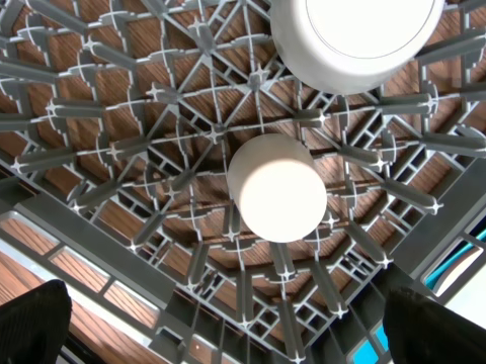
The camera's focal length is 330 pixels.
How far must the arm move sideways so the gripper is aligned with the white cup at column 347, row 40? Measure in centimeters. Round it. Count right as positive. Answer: +8
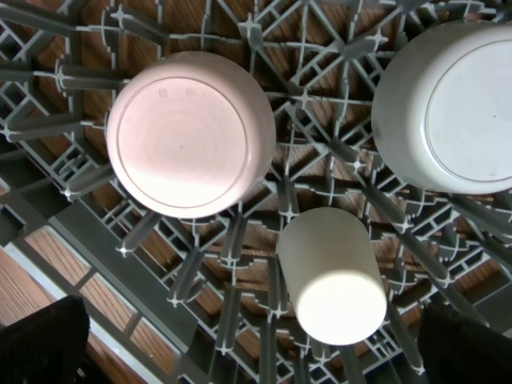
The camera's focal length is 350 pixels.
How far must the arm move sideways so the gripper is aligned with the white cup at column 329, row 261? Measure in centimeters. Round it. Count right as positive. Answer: +5
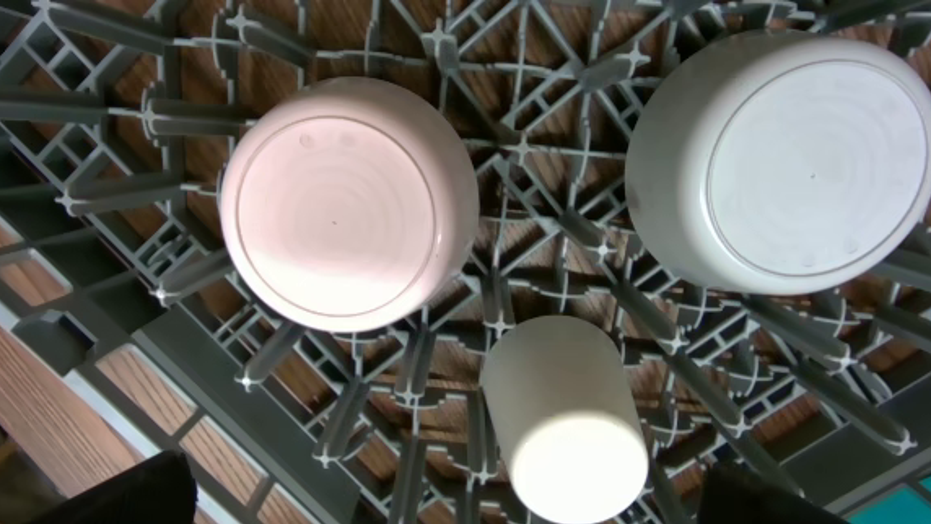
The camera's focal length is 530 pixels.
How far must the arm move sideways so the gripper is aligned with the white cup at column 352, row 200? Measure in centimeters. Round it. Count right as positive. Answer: -4
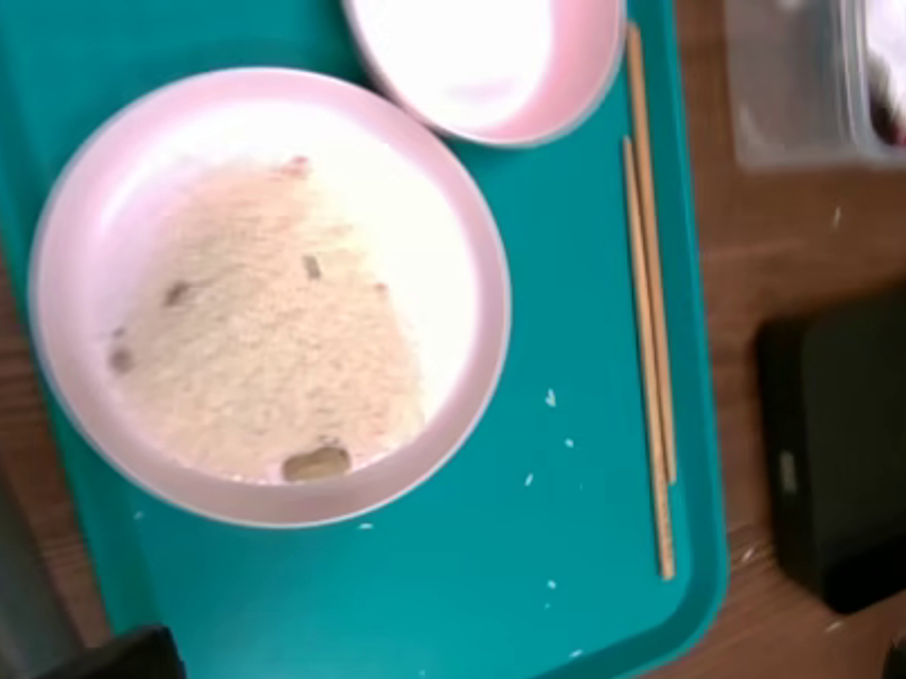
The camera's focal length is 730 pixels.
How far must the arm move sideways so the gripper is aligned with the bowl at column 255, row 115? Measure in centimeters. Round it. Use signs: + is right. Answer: -11
